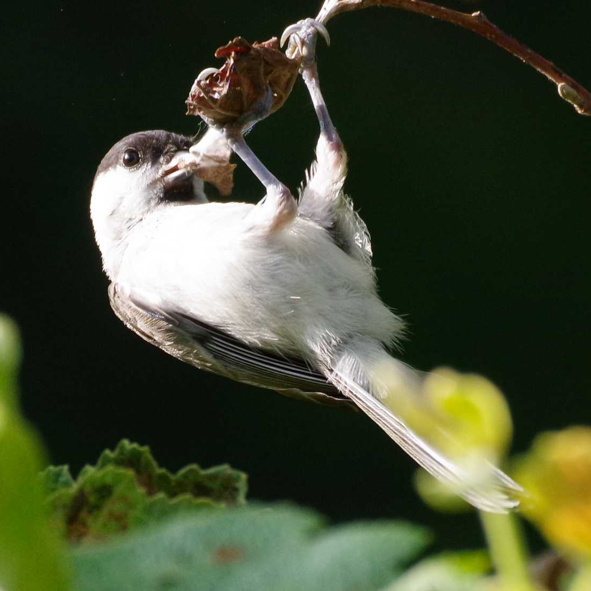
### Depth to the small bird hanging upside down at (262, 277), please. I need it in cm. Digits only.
40

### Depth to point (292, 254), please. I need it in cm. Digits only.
40

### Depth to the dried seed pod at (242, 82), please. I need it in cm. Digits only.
33

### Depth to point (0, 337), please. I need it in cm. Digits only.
17

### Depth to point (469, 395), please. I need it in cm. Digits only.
17

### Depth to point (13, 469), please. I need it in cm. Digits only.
17

